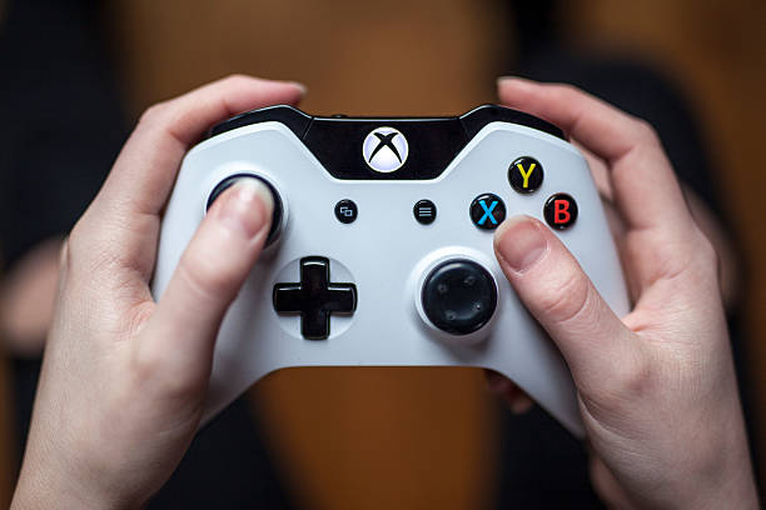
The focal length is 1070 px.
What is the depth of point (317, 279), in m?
0.347
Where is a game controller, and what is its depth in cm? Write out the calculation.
Position in the image: (393, 244)
Edge pixels: (160, 236), (615, 251)
Size in the image = √((615 − 160)² + (251 − 236)²) = 455 px
True size ≈ 14.8 cm
Distance = focal length × true size ÷ size in the image = 1070 × 14.8 ÷ 455 = 34.8 cm
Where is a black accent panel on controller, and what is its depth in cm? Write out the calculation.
Position in the image: (356, 130)
Edge pixels: (210, 135), (563, 138)
Size in the image = √((563 − 210)² + (138 − 135)²) = 353 px
True size ≈ 11.4 cm
Distance = focal length × true size ÷ size in the image = 1070 × 11.4 ÷ 353 = 34.6 cm
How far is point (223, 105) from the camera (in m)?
0.367
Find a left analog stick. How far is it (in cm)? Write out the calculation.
Position in the image: (269, 188)
Edge pixels: (222, 180), (280, 220)
Size in the image = √((280 − 222)² + (220 − 180)²) = 70 px
True size ≈ 2.2 cm
Distance = focal length × true size ÷ size in the image = 1070 × 2.2 ÷ 70 = 33.6 cm
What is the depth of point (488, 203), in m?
0.346
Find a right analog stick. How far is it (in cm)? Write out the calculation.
Position in the image: (458, 296)
Edge pixels: (428, 318), (491, 275)
Size in the image = √((491 − 428)² + (318 − 275)²) = 76 px
True size ≈ 2.4 cm
Distance = focal length × true size ÷ size in the image = 1070 × 2.4 ÷ 76 = 33.8 cm
